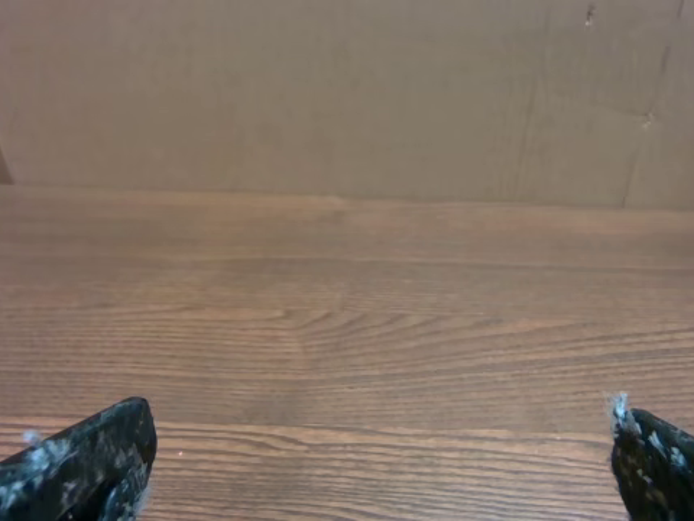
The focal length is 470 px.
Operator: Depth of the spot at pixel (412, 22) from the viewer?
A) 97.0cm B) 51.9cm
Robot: B
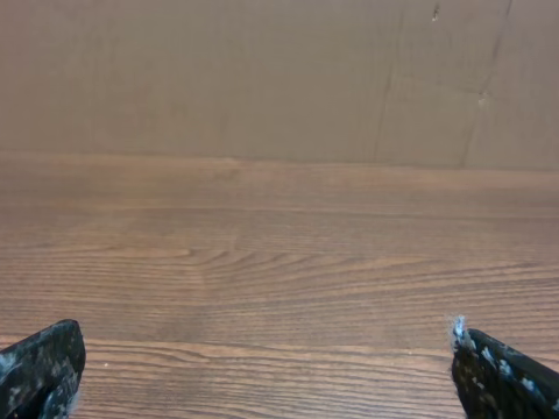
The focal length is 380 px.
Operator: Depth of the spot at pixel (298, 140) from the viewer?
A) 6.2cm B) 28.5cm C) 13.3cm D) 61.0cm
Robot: D
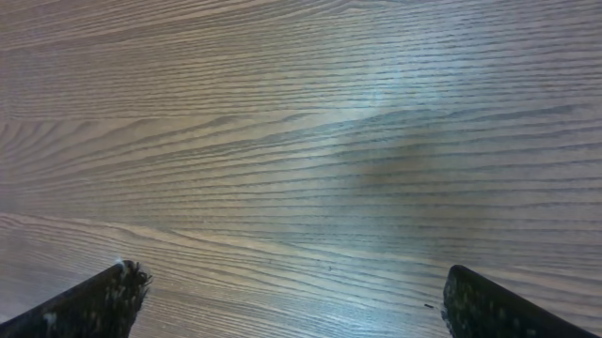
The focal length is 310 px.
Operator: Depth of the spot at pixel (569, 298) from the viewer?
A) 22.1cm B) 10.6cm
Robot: A
